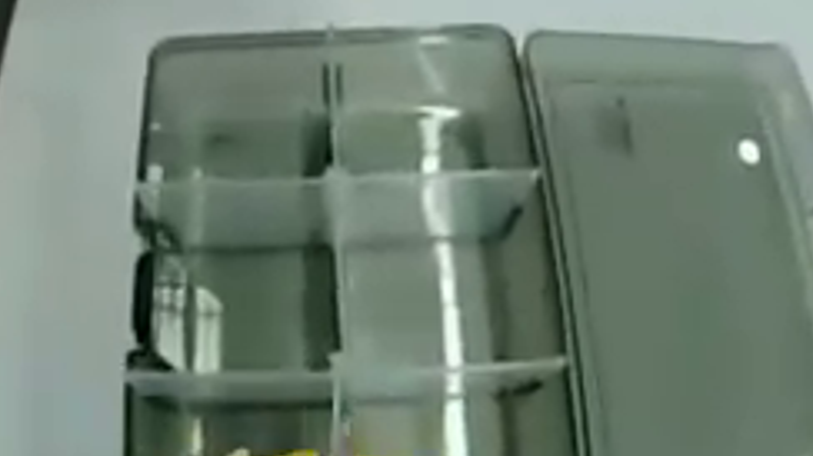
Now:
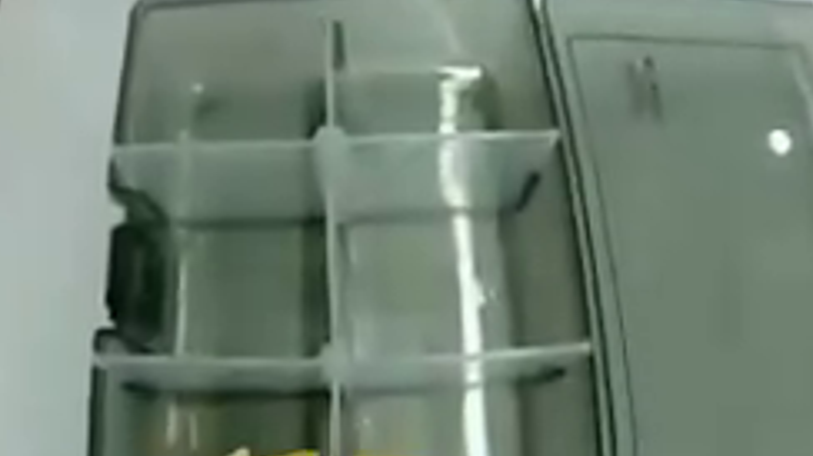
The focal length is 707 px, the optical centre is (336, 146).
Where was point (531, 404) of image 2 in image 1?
[512, 412]
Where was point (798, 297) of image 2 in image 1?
[754, 315]
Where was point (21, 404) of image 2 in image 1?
[45, 417]
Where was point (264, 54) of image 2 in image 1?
[272, 97]
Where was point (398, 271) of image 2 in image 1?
[390, 293]
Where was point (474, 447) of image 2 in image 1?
[455, 451]
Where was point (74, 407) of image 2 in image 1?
[108, 426]
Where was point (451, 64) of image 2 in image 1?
[433, 104]
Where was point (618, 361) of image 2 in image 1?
[590, 373]
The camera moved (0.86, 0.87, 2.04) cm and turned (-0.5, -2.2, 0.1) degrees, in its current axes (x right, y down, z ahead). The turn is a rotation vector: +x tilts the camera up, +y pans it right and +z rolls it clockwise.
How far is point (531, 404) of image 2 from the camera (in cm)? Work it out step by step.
In image 1: (512, 412)
Lens distortion: too large to triangulate
Depth by eye ≈ 18.1 cm
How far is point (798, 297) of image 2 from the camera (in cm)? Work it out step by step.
In image 1: (754, 315)
Lens distortion: too large to triangulate
Depth by eye ≈ 16.9 cm
